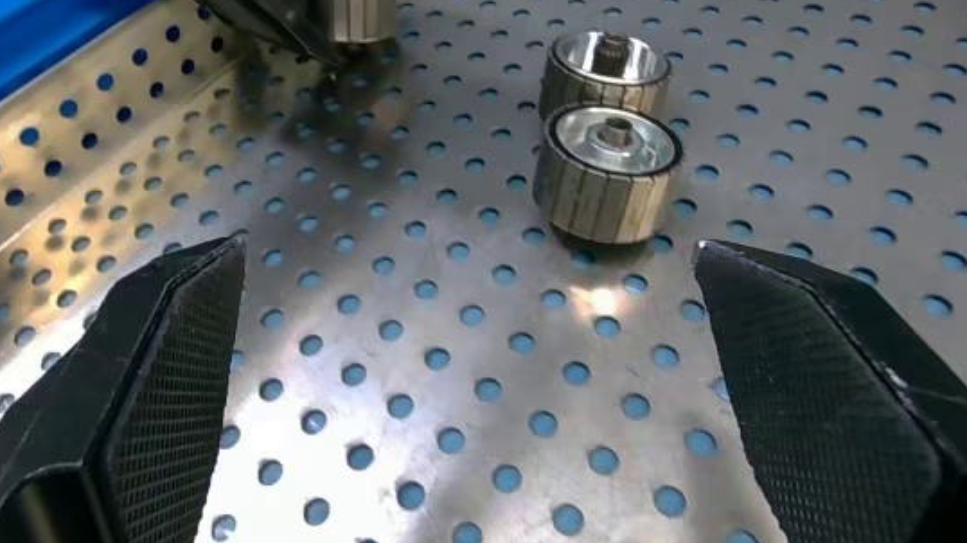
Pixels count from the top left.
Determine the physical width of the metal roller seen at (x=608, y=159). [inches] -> ~1.3in
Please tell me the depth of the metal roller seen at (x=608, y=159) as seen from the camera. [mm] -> ~173mm
